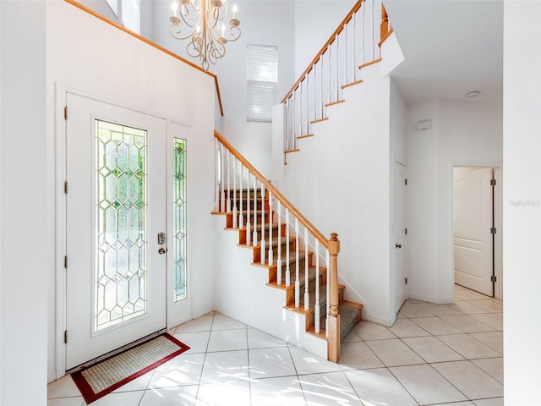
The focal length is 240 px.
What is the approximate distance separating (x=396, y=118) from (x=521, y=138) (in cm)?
252

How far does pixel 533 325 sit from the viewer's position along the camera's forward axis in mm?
804

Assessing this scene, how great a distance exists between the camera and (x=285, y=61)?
494 cm

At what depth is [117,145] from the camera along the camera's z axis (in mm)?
2285

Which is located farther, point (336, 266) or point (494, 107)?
point (494, 107)

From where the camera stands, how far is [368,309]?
116 inches

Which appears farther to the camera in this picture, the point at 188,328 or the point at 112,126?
the point at 188,328

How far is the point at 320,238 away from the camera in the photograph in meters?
2.27

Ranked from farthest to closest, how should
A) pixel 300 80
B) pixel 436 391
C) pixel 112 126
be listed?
1. pixel 300 80
2. pixel 112 126
3. pixel 436 391

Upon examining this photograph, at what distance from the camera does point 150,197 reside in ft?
8.18

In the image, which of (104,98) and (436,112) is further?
(436,112)

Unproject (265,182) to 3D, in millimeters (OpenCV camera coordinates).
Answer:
(-63, -236, 2732)

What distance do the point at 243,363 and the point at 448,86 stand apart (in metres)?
3.88

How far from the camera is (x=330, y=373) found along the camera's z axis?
2.02m

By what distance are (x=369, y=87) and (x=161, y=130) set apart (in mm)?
2503

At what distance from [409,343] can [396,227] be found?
4.28 ft

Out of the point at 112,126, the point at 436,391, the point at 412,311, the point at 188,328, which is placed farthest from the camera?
the point at 412,311

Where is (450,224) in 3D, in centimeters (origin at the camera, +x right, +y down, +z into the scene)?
(256, 31, 342)

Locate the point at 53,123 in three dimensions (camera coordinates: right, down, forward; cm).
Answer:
(-171, -62, 188)

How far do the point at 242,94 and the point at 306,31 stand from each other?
71.9 inches

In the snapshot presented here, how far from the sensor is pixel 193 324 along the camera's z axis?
279cm

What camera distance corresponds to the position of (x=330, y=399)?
69.0 inches

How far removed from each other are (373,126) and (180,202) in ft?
8.16
